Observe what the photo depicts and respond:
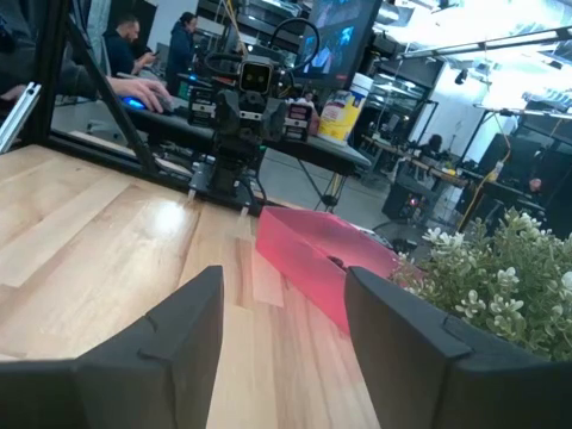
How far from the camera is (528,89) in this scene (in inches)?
196.96

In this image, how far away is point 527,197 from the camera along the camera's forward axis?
4.818 meters

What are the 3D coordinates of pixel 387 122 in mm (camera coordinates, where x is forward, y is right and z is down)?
(5275, 1338, -1226)

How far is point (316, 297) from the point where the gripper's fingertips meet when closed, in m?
0.428

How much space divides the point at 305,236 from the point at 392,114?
16.200 feet

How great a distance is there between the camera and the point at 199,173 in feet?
2.519

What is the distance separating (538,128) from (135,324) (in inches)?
233.49

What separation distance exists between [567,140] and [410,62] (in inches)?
82.93

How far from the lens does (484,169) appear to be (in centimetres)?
467.3

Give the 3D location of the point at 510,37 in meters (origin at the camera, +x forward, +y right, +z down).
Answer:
(4.241, 2.334, -1.849)

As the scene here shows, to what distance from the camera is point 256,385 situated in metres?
0.347

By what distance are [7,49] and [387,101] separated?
509.8 cm

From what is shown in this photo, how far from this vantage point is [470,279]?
0.931ft

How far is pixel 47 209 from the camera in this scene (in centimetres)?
48.2

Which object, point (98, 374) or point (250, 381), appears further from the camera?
point (250, 381)

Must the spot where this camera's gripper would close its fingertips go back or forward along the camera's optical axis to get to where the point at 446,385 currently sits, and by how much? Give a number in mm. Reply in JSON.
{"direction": "back", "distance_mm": 45}

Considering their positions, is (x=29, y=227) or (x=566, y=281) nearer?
(x=566, y=281)

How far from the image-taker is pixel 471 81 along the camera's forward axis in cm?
518.1

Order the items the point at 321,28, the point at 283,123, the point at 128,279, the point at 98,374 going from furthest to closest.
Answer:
the point at 321,28 > the point at 283,123 > the point at 128,279 > the point at 98,374

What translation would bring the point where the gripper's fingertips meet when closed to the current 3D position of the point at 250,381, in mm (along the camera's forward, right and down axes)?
(238, -33, 133)

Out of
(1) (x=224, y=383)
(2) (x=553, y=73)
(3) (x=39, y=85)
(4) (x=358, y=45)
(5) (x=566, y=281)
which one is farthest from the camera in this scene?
(2) (x=553, y=73)

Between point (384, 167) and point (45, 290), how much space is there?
521.5 cm

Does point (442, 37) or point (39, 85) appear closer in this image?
point (39, 85)

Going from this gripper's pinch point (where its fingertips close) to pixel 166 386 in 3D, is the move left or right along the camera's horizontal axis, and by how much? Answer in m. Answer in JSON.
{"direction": "left", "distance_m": 0.018}

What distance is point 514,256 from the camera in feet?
0.970

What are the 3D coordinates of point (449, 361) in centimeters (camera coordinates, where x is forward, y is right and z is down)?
(6.3, 2.6, 2.3)

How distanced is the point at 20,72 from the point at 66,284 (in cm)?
54.1
